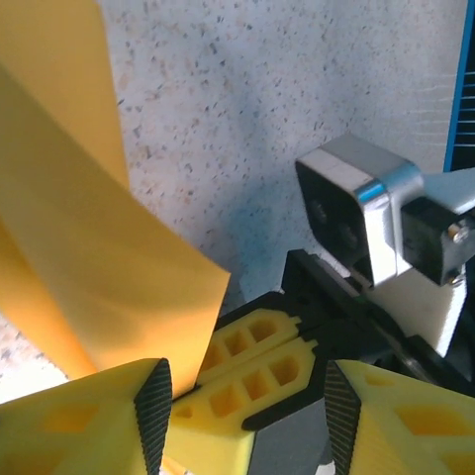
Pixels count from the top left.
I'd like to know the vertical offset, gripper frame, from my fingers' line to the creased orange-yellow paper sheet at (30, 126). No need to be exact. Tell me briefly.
About 52 millimeters up.
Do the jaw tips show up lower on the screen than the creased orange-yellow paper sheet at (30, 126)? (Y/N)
Y.
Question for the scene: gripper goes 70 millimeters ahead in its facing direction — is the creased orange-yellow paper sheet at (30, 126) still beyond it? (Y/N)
N.
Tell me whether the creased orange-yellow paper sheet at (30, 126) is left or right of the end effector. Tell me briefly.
Left.
